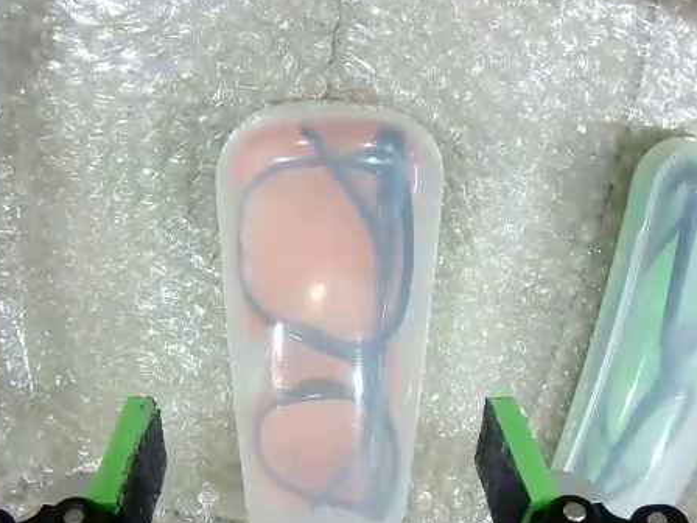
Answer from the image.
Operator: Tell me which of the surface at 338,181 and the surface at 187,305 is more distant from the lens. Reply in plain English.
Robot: When the surface at 338,181 and the surface at 187,305 are compared by camera distance, the farther is the surface at 187,305.
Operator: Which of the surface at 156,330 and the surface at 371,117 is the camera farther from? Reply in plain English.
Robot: Of the surface at 156,330 and the surface at 371,117, the one farther from the camera is the surface at 156,330.
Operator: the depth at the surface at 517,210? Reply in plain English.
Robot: In this image, the depth of the surface at 517,210 is roughly 17.5 cm.
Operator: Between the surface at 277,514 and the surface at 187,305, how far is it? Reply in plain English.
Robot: Measured point to point, the surface at 187,305 and the surface at 277,514 are 9.2 cm apart.
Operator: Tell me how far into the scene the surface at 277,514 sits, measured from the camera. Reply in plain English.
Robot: The camera is separated from the surface at 277,514 by 20.5 cm.
